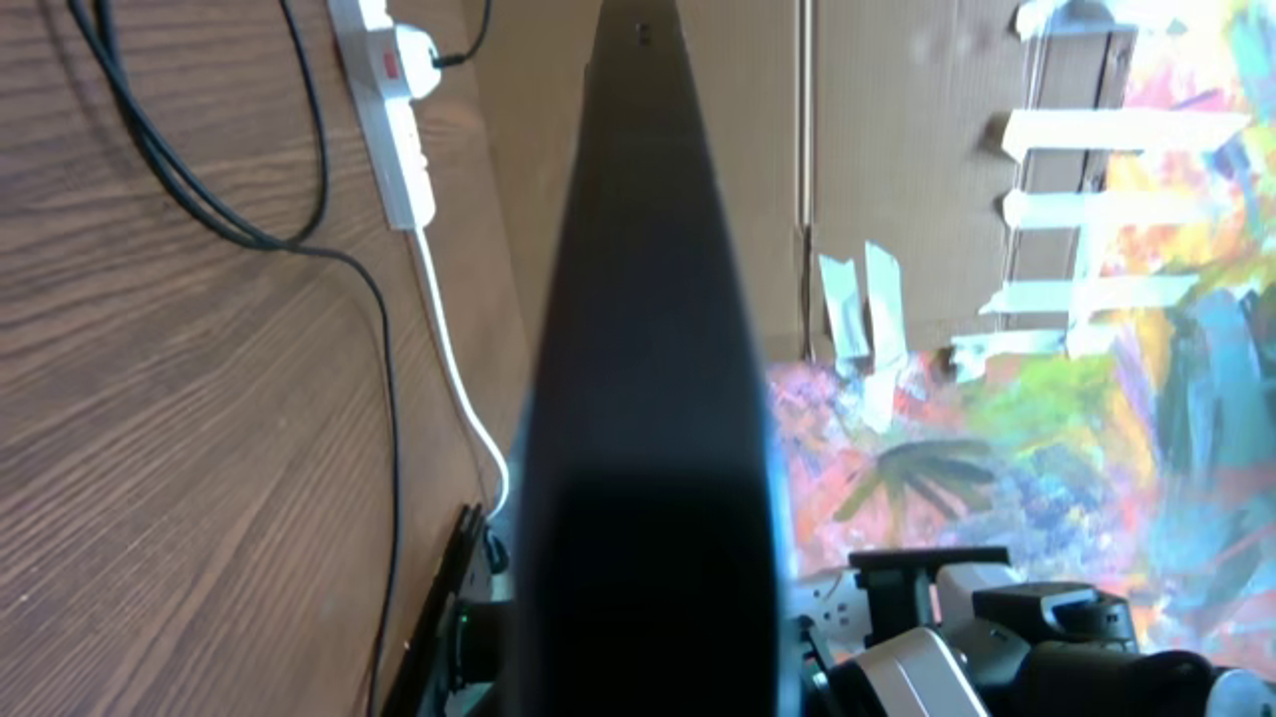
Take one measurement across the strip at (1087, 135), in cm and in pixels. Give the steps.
Actual size ≈ 32.2 cm
Opposite edges: (1003, 135), (1231, 135)
Apparent size = 1231 − 1003 = 228 px
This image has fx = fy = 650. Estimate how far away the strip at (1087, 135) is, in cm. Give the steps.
Distance = focal length × actual size ÷ apparent size = 650 × 32.2 ÷ 228 = 91.8 cm
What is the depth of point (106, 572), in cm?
24.6
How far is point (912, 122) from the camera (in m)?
0.891
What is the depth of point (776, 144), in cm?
90.1
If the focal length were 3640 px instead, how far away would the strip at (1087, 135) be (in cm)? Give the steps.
Distance = focal length × actual size ÷ apparent size = 3640 × 32.2 ÷ 228 = 514.1 cm
